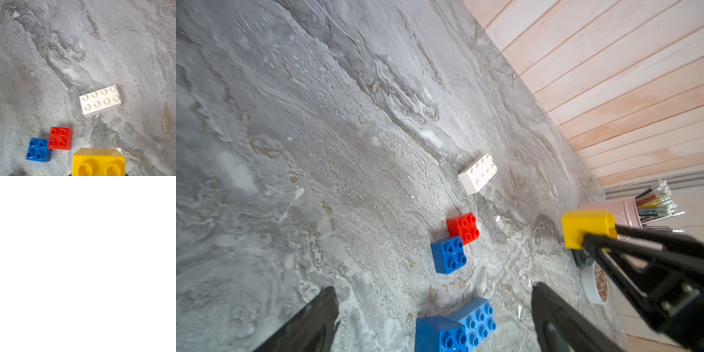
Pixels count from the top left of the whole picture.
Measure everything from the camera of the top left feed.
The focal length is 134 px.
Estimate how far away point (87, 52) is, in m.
0.274
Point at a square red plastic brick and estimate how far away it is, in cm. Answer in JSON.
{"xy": [60, 138], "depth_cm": 21.3}
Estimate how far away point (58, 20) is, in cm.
31.1
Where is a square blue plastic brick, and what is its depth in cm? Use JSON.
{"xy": [38, 149], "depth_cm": 21.2}
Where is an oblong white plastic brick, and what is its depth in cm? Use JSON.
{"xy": [100, 100], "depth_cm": 21.9}
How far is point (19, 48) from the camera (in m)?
0.299
